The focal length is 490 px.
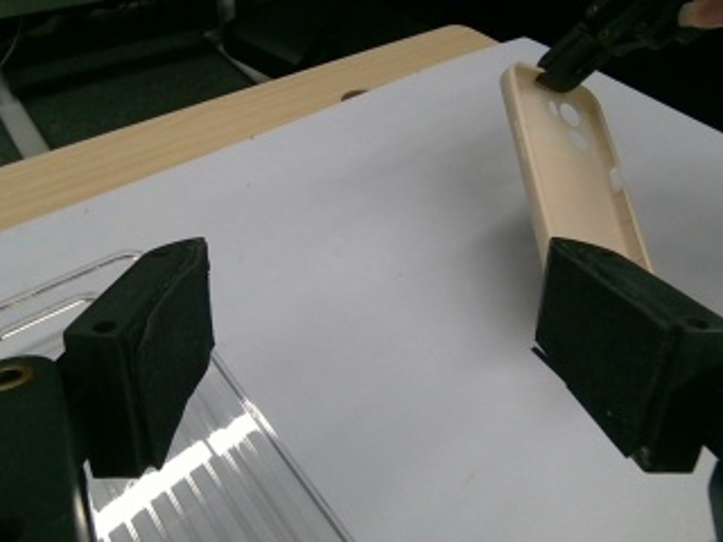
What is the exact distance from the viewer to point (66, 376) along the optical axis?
2.68 inches

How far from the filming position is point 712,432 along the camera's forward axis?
0.073m

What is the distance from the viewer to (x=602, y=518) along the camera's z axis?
0.802ft

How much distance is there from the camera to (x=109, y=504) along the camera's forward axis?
0.218 metres

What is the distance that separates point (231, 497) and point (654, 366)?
8.16 inches

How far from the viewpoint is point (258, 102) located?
0.481 m

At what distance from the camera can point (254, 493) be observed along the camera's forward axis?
23.0 cm

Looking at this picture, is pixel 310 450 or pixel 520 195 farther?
pixel 520 195

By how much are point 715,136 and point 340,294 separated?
43.3cm

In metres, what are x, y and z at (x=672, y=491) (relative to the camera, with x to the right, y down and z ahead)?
(0.161, 0.114, 0.258)

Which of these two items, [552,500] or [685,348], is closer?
[685,348]

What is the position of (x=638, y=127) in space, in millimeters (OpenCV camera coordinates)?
(272, -141, 490)

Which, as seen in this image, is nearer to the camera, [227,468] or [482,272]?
[227,468]

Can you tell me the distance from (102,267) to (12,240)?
66 mm

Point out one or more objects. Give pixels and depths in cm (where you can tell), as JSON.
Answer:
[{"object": "clear phone case", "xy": [172, 475]}, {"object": "cream phone case", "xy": [577, 175], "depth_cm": 31.1}]

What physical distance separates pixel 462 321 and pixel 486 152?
0.188m

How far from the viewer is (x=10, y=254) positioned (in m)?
0.303

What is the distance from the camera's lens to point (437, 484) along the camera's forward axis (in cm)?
24.5
